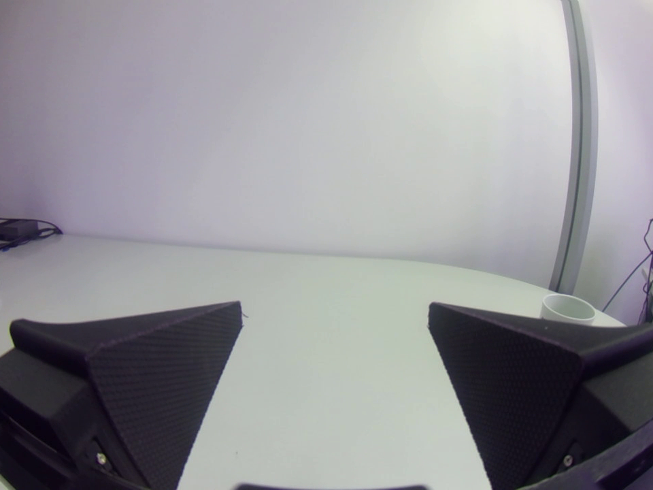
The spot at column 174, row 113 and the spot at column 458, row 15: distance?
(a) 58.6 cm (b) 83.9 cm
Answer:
b
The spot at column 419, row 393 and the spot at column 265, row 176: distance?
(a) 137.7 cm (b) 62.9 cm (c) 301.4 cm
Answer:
b
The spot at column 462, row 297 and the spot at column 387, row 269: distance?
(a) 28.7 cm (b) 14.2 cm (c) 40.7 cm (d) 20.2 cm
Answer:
d
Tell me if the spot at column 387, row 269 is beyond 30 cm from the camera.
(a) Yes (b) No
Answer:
a
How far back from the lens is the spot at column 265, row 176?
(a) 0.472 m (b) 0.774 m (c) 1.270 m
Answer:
b
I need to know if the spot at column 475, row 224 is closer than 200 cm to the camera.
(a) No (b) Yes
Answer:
b
